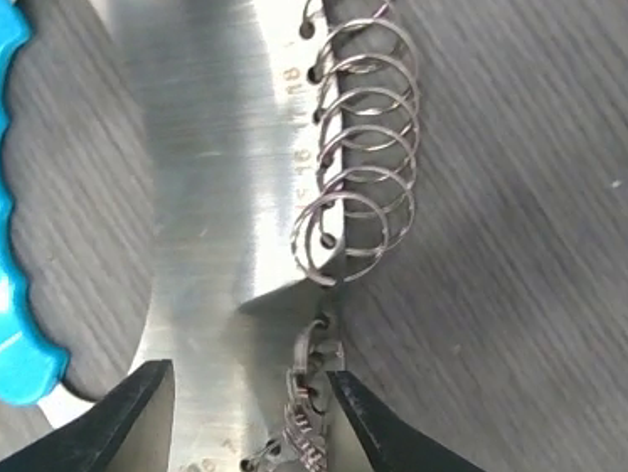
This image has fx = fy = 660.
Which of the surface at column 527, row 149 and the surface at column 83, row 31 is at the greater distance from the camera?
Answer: surface at column 83, row 31
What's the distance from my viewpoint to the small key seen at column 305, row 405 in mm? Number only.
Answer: 164
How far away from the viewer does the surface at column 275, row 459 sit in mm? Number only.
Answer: 169
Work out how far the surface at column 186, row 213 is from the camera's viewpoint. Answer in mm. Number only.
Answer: 170
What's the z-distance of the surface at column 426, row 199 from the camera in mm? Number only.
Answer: 155
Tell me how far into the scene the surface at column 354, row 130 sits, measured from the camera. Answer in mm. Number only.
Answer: 156
